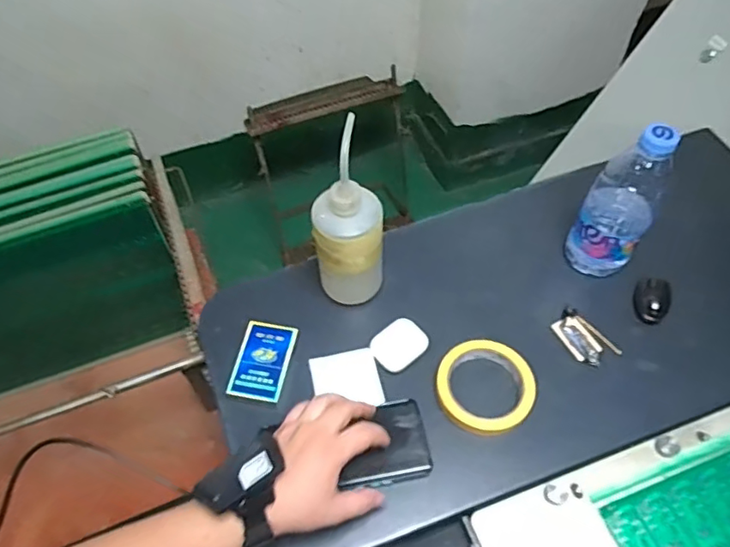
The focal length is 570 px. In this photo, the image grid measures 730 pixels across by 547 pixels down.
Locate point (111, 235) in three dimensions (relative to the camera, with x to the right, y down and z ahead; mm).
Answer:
(-380, -57, 839)

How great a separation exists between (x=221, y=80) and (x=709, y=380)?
1.34m

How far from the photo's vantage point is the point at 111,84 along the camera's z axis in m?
1.32

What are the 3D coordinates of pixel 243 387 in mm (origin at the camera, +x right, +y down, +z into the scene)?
(-130, 121, 604)

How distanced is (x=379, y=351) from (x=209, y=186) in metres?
1.28

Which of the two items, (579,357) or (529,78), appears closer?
(579,357)

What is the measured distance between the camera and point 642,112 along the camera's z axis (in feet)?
2.97

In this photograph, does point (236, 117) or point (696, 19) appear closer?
point (696, 19)

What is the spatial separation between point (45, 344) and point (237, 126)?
2.975ft

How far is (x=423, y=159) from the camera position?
1.98m

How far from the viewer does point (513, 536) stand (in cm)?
53.2

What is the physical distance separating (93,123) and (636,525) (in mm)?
1378

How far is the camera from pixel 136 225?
2.695 ft

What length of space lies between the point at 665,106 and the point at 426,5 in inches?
35.53

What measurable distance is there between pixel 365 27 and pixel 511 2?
41.3cm

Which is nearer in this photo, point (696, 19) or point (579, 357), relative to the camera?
point (579, 357)

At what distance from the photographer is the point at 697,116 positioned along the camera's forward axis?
0.84 metres

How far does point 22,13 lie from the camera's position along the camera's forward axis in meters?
1.00

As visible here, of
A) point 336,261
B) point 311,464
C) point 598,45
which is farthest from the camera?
point 598,45

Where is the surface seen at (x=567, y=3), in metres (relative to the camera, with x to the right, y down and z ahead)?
(0.505, -0.677, 1.466)

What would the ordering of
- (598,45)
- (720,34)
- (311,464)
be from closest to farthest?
(311,464) < (720,34) < (598,45)

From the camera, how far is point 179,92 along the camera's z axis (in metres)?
1.48

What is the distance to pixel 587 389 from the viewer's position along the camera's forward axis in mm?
619
